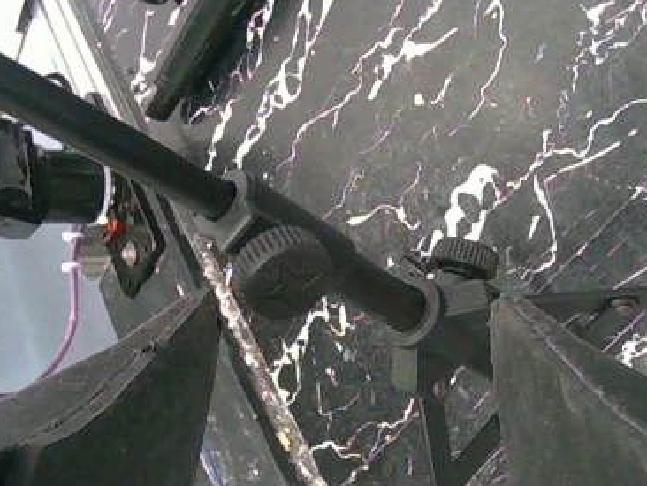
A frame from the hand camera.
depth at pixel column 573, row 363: 10.0 cm
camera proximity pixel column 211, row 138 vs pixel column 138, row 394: pixel column 138, row 394
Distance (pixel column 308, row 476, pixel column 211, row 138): 23.5 cm
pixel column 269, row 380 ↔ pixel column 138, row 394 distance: 35.4 cm
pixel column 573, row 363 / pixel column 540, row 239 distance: 19.9 cm
